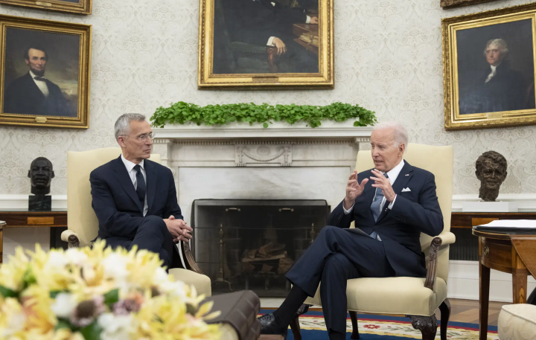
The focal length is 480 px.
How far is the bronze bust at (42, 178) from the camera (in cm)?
487.5
